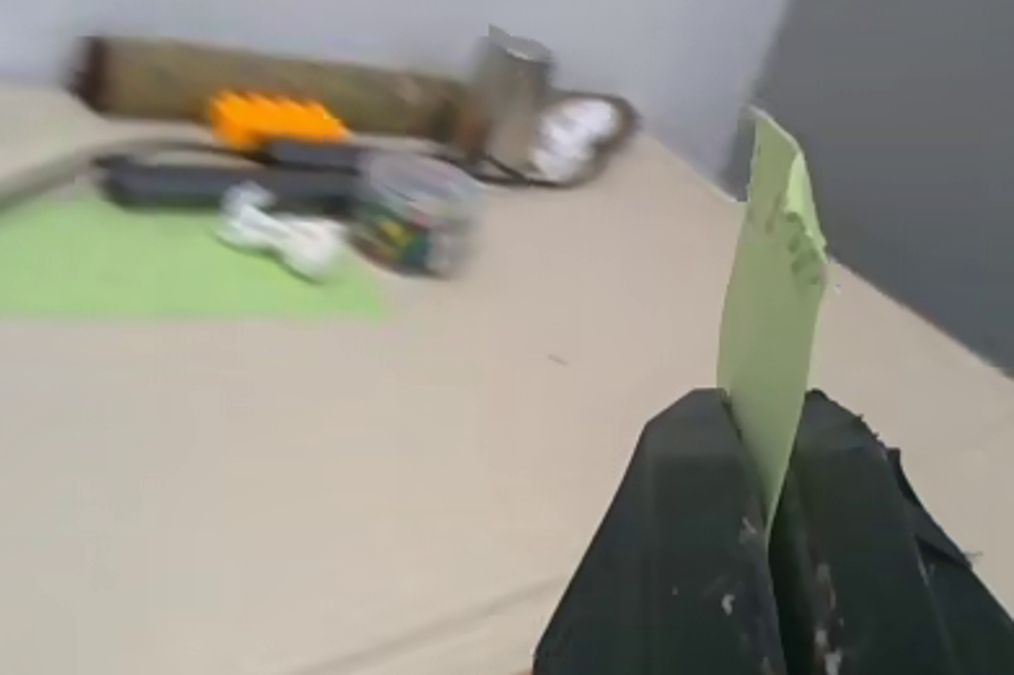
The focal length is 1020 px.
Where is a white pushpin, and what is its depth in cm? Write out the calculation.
Pixel: (306, 246)
Endpoints: (223, 205), (337, 260)
Size in pixels = √((337 - 223)² + (260 - 205)²) = 127 px
Real size ≈ 6.1 cm
Depth = focal length · real size / size in pixels = 1020 · 6.1 / 127 = 49.0 cm
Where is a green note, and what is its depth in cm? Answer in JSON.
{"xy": [766, 402], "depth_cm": 7.8}
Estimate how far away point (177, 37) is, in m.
0.576
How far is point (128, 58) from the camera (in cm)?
53.7
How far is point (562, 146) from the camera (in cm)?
68.3
